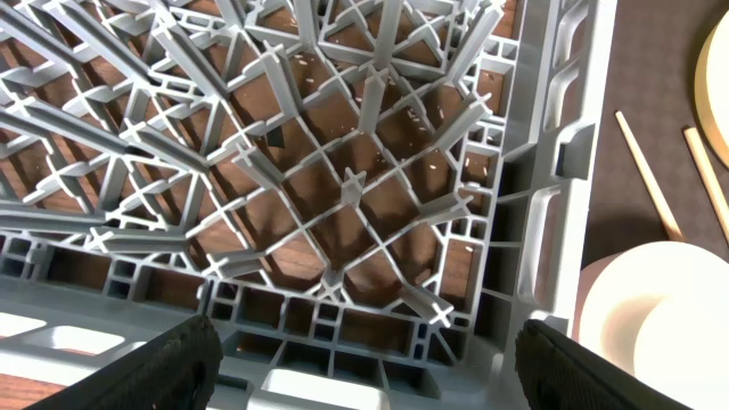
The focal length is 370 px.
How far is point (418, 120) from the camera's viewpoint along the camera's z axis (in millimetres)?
271

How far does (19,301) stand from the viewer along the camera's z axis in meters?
0.203

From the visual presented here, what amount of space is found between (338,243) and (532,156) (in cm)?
13.7

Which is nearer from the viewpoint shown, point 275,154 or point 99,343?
point 99,343

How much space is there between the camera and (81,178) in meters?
0.250

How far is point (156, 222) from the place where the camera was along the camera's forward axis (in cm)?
24.4

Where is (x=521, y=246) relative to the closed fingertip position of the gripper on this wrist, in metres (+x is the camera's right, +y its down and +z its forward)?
(0.090, -0.010, 0.118)

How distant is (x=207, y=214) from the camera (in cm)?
25.3

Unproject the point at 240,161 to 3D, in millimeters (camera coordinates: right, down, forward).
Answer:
(-62, -22, 180)

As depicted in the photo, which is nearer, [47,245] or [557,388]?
[557,388]

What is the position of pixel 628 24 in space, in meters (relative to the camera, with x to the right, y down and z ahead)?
(0.208, -0.145, 0.292)

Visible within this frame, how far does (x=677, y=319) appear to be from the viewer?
18.9 cm

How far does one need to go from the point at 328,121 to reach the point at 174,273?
0.491ft

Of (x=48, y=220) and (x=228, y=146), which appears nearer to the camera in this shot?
(x=48, y=220)

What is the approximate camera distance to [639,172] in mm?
277

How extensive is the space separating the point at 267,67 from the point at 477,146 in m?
0.149

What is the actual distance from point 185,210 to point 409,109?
171mm

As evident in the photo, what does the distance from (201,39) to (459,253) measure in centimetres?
23.7

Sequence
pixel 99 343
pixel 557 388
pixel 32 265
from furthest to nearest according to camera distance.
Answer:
pixel 32 265, pixel 99 343, pixel 557 388

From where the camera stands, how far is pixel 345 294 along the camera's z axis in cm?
24.5

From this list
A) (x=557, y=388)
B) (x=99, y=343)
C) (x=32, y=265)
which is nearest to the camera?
(x=557, y=388)

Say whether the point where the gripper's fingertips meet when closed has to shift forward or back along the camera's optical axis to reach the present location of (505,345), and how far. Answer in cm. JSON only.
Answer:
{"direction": "forward", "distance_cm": 11.5}

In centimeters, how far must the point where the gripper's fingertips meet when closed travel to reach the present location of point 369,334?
16.8

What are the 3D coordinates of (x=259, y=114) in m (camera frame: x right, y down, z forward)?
(-0.078, -0.065, 0.265)

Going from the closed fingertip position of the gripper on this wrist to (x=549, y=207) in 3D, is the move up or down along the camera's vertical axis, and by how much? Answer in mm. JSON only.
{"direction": "up", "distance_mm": 32}

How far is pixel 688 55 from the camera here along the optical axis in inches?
11.49

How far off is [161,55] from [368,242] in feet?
0.652
